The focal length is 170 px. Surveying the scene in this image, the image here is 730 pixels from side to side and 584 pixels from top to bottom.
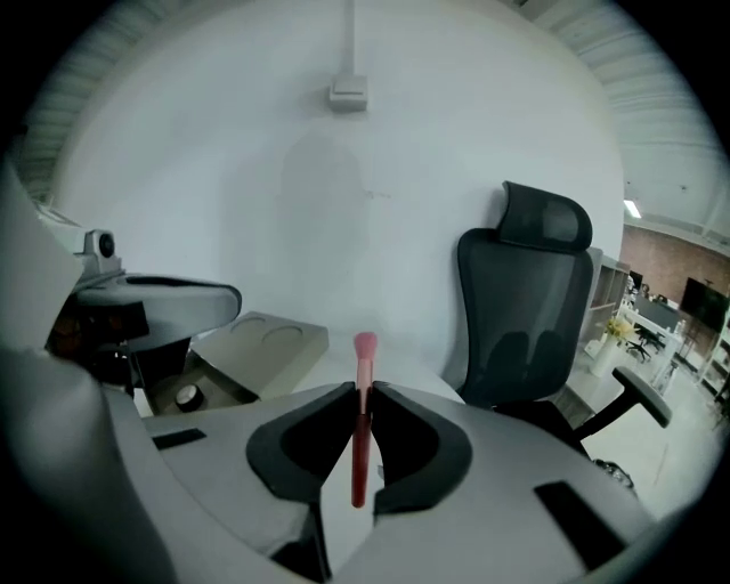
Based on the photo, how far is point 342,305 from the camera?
474 mm

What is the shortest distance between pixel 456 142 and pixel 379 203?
0.292 metres

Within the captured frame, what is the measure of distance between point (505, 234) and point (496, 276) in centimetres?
11.5

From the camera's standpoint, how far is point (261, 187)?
13.93 inches

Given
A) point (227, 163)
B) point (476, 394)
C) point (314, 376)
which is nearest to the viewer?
point (314, 376)

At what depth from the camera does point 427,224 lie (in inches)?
16.61

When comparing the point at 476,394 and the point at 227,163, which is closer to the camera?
the point at 227,163

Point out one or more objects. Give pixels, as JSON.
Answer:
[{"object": "makeup brush", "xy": [361, 456]}, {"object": "black office chair", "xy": [532, 307]}]

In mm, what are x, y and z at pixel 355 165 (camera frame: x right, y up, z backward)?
(-27, 302, -360)

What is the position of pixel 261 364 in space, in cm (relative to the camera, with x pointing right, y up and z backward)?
(-16.5, -11.5, -23.3)

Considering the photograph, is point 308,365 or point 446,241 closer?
point 308,365

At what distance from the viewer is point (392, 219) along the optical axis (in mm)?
412

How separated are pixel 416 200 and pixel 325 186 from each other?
0.753ft

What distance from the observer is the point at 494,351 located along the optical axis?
426 mm

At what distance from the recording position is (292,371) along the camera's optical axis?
0.799ft

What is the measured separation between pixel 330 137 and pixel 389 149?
14.8 cm

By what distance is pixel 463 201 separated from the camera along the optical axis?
16.03 inches

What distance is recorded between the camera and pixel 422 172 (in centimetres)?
37.6
